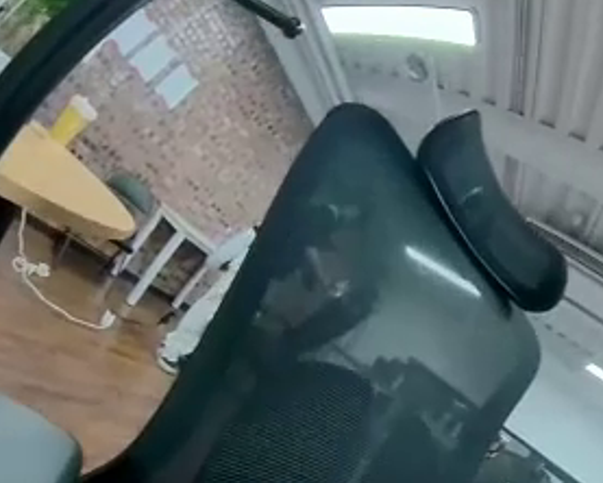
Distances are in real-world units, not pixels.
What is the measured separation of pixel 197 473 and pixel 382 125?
15.71 inches

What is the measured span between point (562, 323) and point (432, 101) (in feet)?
8.699

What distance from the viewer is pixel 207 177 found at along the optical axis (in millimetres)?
3024

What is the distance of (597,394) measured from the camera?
96.91 inches

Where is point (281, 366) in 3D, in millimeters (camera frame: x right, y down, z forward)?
(-21, 110, 287)

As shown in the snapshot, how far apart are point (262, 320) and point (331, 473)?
17.8cm

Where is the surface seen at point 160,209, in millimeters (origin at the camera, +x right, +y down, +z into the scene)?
(-1102, -271, 2701)

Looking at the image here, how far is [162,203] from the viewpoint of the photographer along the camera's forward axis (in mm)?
2840

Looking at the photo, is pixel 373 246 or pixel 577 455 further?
pixel 577 455

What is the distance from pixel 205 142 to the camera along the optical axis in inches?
115.17

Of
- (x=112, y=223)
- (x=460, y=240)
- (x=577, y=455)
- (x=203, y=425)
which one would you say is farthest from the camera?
(x=577, y=455)

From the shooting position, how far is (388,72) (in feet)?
9.350

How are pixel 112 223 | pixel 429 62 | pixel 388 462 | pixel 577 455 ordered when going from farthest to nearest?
pixel 577 455, pixel 429 62, pixel 112 223, pixel 388 462

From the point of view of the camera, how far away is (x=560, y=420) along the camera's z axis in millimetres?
2612

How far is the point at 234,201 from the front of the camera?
127.27 inches

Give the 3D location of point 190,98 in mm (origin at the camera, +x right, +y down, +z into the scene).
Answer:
(-894, -1133, 2728)

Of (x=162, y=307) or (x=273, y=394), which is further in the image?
(x=162, y=307)

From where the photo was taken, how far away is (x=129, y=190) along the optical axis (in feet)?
8.342

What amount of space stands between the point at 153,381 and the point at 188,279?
145.3cm

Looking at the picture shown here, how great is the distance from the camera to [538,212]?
8.031 feet

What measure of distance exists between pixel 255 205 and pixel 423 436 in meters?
3.143

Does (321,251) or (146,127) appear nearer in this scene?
(321,251)

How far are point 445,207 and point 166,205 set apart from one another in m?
2.799
